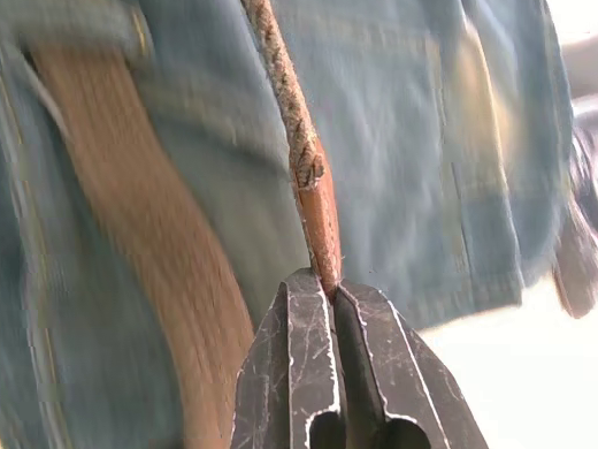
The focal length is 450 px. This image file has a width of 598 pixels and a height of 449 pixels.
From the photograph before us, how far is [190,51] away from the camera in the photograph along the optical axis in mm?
141

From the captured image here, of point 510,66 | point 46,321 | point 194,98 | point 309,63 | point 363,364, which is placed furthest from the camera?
point 510,66

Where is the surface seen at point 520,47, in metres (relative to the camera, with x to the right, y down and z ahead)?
(0.165, -0.131, 0.336)

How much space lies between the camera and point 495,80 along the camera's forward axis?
0.30 meters

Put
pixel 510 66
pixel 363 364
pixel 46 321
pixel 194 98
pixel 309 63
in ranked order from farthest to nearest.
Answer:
1. pixel 510 66
2. pixel 309 63
3. pixel 194 98
4. pixel 46 321
5. pixel 363 364

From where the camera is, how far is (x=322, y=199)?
90 millimetres

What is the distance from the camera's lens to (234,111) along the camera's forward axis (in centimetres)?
14.6

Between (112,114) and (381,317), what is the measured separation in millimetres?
94

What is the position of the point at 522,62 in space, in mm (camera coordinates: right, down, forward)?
(167, -120, 336)

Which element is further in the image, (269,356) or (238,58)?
(238,58)

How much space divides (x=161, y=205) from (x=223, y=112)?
0.04 meters

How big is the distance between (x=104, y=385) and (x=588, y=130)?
0.39 meters

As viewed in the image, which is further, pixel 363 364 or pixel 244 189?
pixel 244 189

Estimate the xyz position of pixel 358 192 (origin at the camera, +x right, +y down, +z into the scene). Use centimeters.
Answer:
(2.7, -1.4, 20.4)

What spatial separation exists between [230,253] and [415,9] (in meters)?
0.18

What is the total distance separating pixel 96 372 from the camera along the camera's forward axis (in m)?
0.12

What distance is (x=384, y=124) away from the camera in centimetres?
22.1

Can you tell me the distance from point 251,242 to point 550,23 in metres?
0.36

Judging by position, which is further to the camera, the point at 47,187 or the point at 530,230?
the point at 530,230

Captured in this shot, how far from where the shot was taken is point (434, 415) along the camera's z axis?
0.06 meters

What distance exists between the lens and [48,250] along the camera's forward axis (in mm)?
112

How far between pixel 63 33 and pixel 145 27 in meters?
0.03

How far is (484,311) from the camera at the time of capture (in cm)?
27.8
